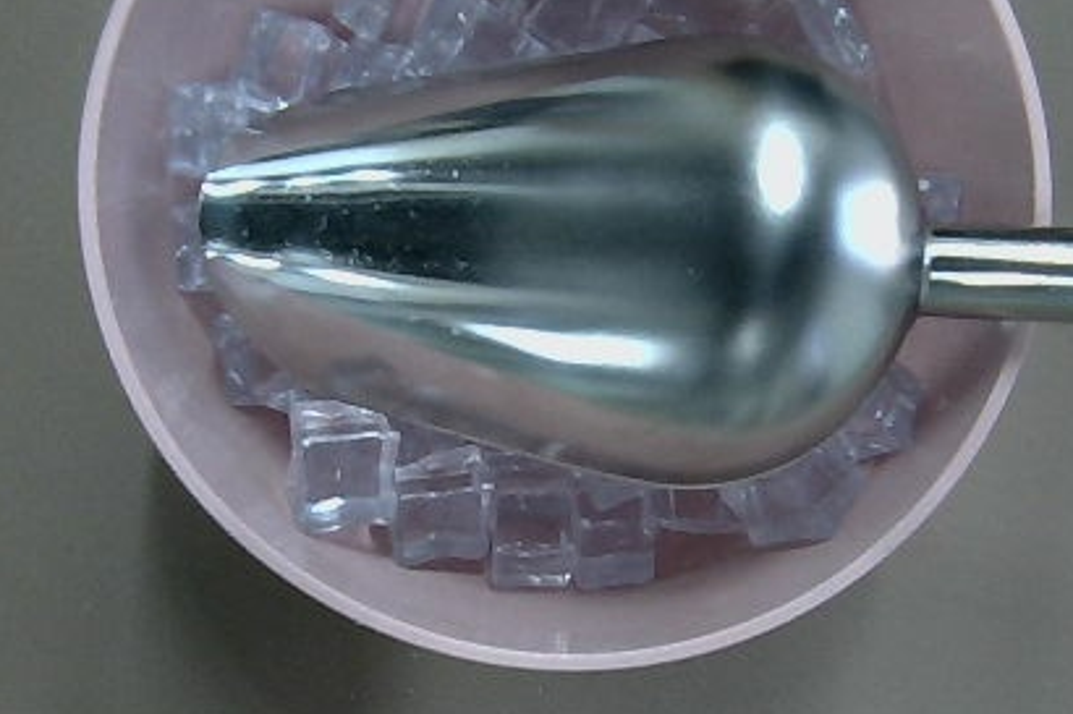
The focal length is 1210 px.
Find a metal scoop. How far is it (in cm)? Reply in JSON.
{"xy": [645, 262], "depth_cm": 23.4}
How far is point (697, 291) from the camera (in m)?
0.23
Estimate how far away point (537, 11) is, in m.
0.29
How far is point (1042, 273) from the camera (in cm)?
23.5
